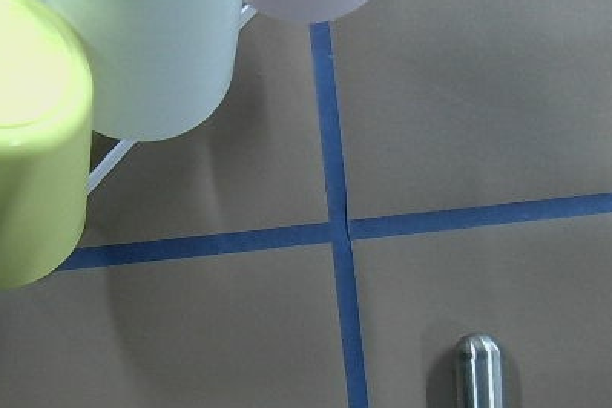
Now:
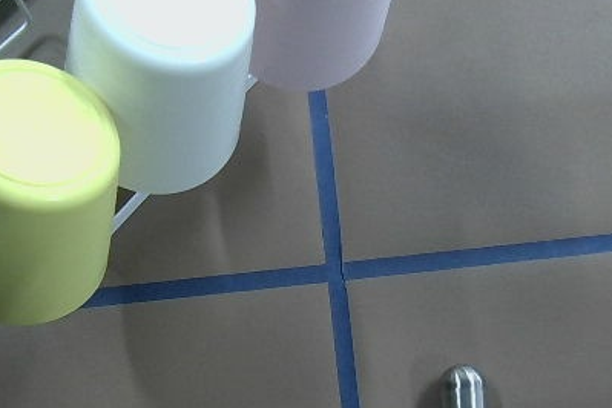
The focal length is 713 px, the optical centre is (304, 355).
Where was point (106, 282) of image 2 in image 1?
[86, 242]
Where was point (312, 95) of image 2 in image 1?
[314, 32]
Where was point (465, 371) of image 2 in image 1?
[481, 341]
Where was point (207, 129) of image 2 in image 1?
[195, 63]
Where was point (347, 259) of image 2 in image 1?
[353, 217]
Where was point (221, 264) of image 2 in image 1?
[214, 222]
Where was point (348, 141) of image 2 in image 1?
[355, 85]
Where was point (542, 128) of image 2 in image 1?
[569, 70]
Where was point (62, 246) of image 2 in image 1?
[27, 200]
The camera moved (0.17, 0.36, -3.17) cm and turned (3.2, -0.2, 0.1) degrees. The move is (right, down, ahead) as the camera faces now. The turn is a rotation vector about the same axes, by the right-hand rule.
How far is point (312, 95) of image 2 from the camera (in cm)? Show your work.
Same point in image 1: (314, 32)
Lens distortion: small
Without the rotation = (314, 32) rotated by (-3.2, 0.2, -0.1) degrees = (316, 79)
Parallax in y = 79 - 95 = -16 px
Pixels from centre = 79 - 355 = -276 px
Depth = (focal length · move down - pixels from centre · move ahead) / parallax = (713 · 0.36 - (-276) · (-3.17)) / (-16) = (256.68 - 874.92) / (-16) = -618.24 / (-16) = 38.6 cm
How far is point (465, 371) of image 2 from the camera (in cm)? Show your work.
Same point in image 1: (481, 341)
Lens distortion: small
Without the rotation = (481, 341) rotated by (-3.2, 0.2, -0.1) degrees = (484, 381)
Parallax in x = 484 - 465 = 19 px
Pixels from centre = 484 - 304 = 180 px
Depth = (focal length · move right - pixels from centre · move ahead) / parallax = (713 · 0.17 - 180 · (-3.17)) / 19 = (121.21 - (-570.6)) / 19 = 691.81 / 19 = 36.4 cm
